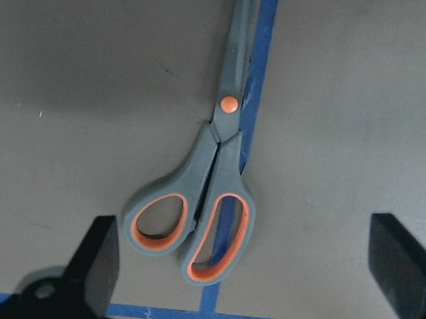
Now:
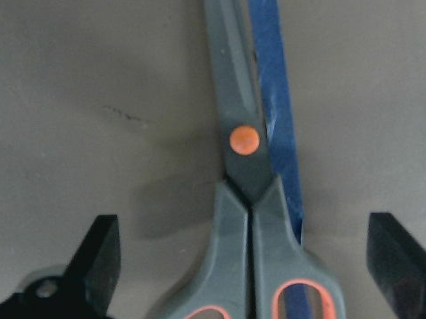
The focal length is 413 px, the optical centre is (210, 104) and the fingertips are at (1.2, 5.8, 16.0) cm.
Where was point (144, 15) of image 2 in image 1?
[195, 16]
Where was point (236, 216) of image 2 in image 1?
[209, 147]
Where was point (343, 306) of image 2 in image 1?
[254, 218]
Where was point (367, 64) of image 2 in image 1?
[310, 84]
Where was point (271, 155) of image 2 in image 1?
[241, 118]
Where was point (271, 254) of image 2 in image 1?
[223, 174]
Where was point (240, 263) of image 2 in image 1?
[203, 175]
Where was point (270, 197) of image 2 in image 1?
[232, 142]
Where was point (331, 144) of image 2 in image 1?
[277, 123]
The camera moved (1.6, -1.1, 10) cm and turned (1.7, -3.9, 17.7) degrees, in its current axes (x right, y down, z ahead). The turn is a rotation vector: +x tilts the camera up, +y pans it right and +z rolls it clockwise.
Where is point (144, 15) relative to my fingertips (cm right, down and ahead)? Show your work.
Match in image 1: (195, 16)
Lens distortion: small
With the camera's turn undone = (195, 16) rotated by (-1.7, 3.9, -17.7) degrees = (199, 33)
Parallax in x = 199 - 144 = 55 px
Pixels from centre = 199 - 210 = -11 px
Depth = (focal length · move right - pixels from centre · move ahead) / parallax = (413 · 1.6 - (-11) · 10) / 55 = (660.8 - (-110)) / 55 = 770.8 / 55 = 14.0 cm
Right of the camera = (x - centre x) · depth / focal length = (144 - 210) · 14.0 / 413 = -2.2 cm
Down from the camera = (y - centre y) · depth / focal length = (15 - 104) · 14.0 / 413 = -3.0 cm
Offset = (right, down, depth) - fingertips = (-2.2, -3.0, 14.0) - (1.2, 5.8, 16.0) = (-3.4, -8.8, -2.0) cm
Would the fingertips close on that exact spot? no
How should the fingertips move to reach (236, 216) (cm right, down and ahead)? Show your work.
Match in image 1: (209, 147)
Lens distortion: small
With the camera's turn undone = (209, 147) rotated by (-1.7, 3.9, -17.7) degrees = (252, 153)
Parallax in y = 153 - 216 = -63 px
Pixels from centre = 153 - 104 = 49 px
Depth = (focal length · move down - pixels from centre · move ahead) / parallax = (413 · (-1.1) - 49 · 10) / (-63) = (-454.3 - 490) / (-63) = -944.3 / (-63) = 15.0 cm
Right of the camera = (x - centre x) · depth / focal length = (236 - 210) · 15.0 / 413 = 0.9 cm
Down from the camera = (y - centre y) · depth / focal length = (216 - 104) · 15.0 / 413 = 4.1 cm
Offset = (right, down, depth) - fingertips = (0.9, 4.1, 15.0) - (1.2, 5.8, 16.0) = (-0.3, -1.7, -1.0) cm
Would the fingertips close on that exact spot? no
